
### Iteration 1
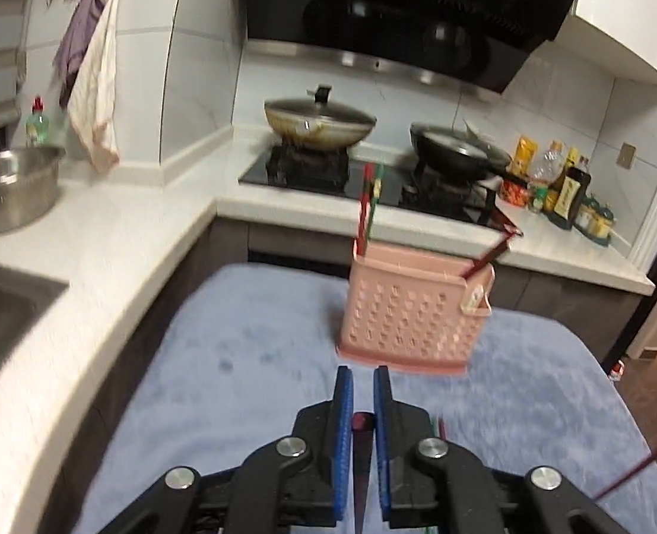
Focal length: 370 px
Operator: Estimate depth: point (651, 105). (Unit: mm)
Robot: It's roughly 854 mm from the lens.
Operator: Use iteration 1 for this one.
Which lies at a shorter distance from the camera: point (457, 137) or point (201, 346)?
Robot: Should be point (201, 346).

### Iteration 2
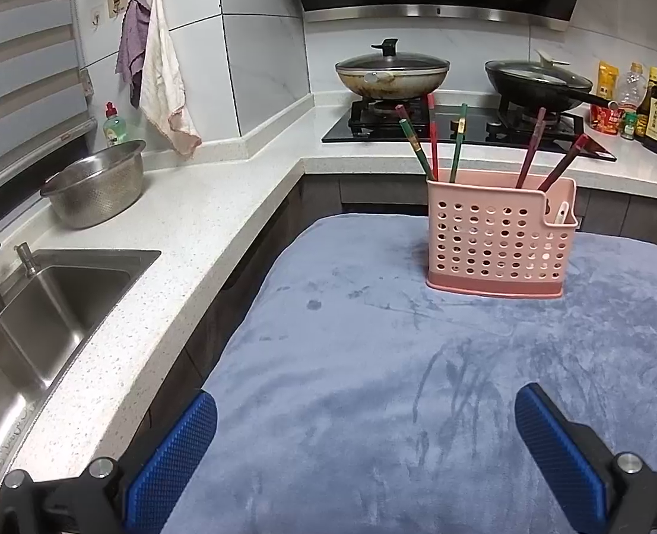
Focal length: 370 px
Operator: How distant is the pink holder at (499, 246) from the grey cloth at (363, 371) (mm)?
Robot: Somewhere around 218 mm.
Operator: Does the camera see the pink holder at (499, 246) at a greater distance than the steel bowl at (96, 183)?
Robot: no
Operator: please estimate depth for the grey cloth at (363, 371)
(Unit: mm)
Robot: Estimated at 373 mm.
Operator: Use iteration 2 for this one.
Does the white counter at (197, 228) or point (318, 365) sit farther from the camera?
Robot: The white counter at (197, 228), it's more distant.
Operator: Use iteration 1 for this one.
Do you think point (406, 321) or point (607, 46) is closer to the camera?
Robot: It's point (406, 321).
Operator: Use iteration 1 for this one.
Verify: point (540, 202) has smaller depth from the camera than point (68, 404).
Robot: no
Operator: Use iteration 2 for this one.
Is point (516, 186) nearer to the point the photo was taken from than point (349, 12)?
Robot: yes
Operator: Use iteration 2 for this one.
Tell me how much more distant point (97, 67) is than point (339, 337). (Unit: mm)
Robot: 339 mm more distance.
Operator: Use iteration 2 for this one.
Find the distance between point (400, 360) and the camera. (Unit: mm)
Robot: The camera is 377 mm from point (400, 360).
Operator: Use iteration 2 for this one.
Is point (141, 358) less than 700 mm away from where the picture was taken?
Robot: yes
